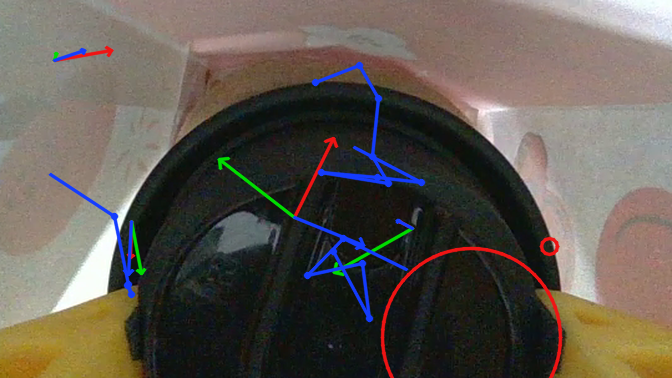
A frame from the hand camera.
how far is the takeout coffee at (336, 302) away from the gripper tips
Approximately 1.1 cm.
